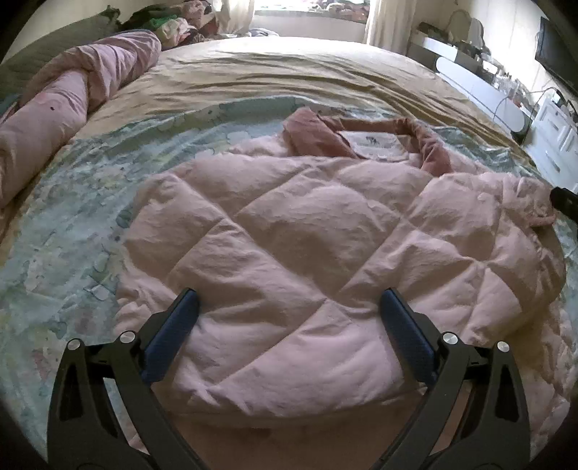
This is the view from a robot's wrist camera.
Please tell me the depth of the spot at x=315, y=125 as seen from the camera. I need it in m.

0.240 m from the camera.

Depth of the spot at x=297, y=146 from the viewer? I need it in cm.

I'd estimate 22.7 cm.

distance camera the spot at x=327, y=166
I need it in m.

Looks like 0.160 m.

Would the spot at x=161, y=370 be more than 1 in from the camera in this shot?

yes

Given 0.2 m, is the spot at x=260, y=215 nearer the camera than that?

yes

